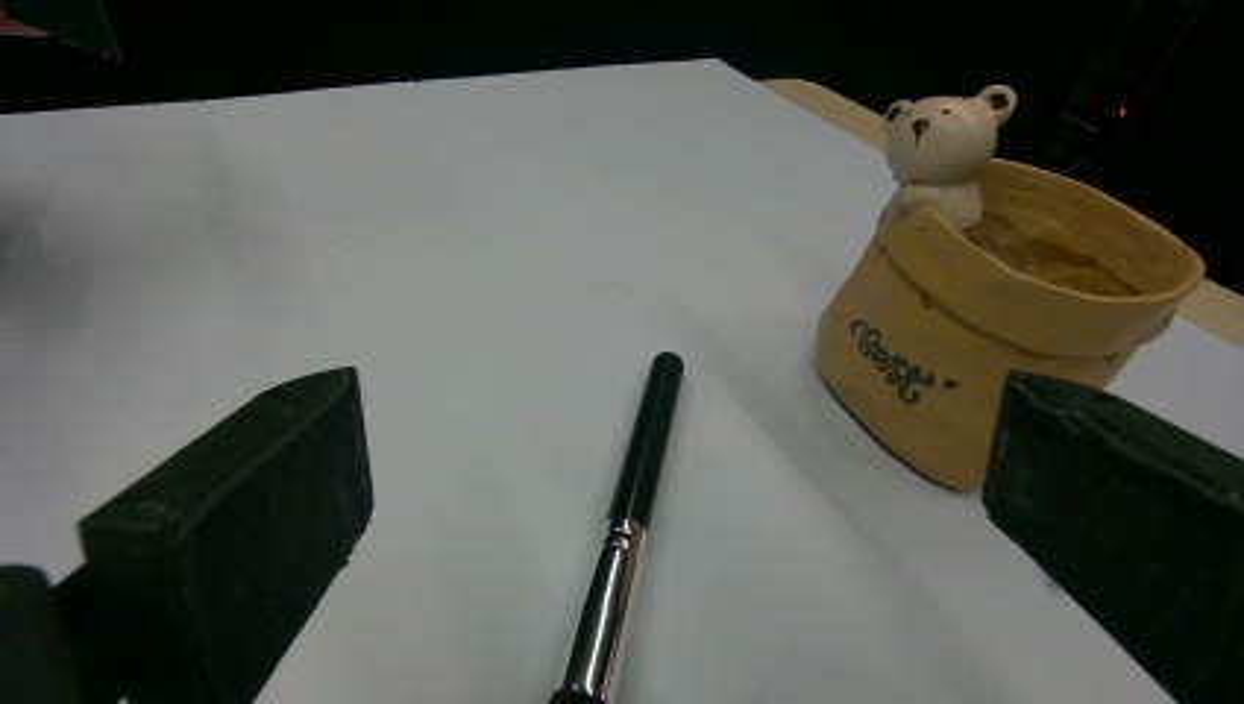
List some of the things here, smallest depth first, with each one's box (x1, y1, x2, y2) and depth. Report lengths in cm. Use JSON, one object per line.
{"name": "black and silver pen", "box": [549, 352, 684, 704], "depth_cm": 14.0}
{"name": "tan bear pot", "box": [816, 158, 1203, 490], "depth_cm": 18.1}

